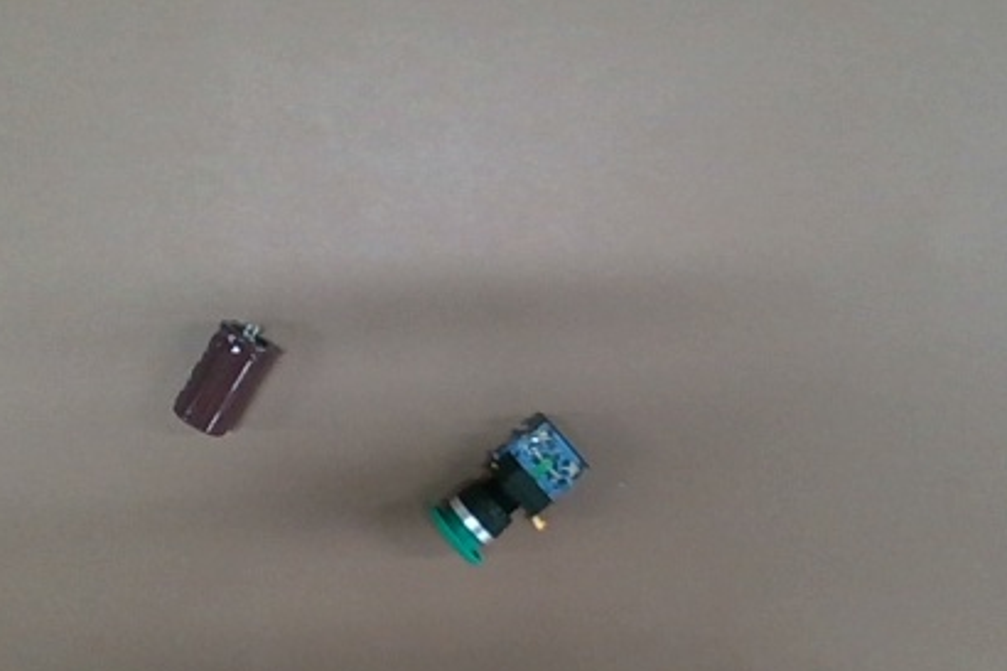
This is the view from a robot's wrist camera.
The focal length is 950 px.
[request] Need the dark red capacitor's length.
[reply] 5.6 centimeters.
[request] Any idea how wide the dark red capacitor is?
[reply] 3.1 centimeters.
